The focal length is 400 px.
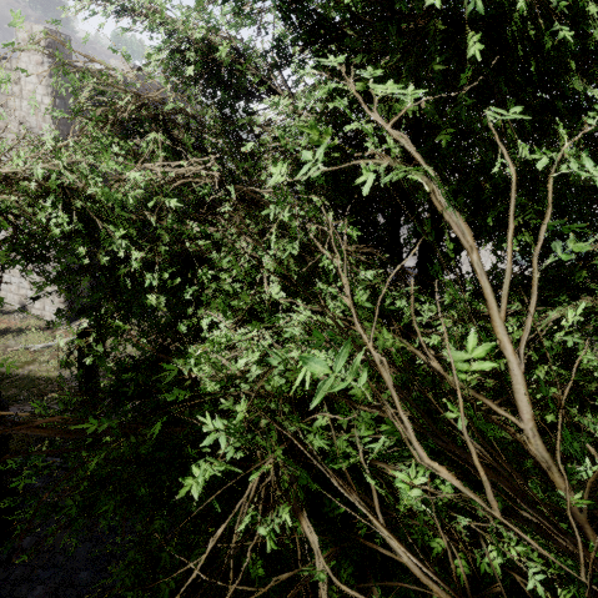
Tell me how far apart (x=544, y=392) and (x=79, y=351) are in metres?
9.41

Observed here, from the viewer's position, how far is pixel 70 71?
418 centimetres

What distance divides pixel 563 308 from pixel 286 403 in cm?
261

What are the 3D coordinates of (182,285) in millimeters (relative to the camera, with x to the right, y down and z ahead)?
(-1037, -103, 3756)

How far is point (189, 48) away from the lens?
17.7 feet

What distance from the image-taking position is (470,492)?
2.80 feet

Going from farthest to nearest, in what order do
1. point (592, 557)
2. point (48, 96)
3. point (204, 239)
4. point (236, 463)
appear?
point (48, 96)
point (204, 239)
point (236, 463)
point (592, 557)

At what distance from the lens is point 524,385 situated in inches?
42.1

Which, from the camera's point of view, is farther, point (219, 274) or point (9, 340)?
point (9, 340)

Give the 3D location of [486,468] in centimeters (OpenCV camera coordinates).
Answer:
(49, 44, 97)

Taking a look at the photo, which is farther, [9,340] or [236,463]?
[9,340]

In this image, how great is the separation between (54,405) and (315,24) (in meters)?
15.5

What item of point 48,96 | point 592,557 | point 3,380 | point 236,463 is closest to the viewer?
point 592,557

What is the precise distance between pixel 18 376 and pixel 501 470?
61.7 ft

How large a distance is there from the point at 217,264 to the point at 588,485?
10.2 ft

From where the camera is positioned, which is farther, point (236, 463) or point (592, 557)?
point (236, 463)

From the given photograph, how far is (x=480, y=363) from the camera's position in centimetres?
111

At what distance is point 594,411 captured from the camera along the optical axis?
297 cm

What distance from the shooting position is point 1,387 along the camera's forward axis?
1504 centimetres

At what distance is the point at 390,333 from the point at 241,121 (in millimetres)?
5088

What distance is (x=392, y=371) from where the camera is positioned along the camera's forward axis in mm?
2738

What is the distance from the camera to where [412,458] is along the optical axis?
1298 mm

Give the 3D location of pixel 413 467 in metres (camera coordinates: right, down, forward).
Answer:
(0.39, 0.57, 1.28)
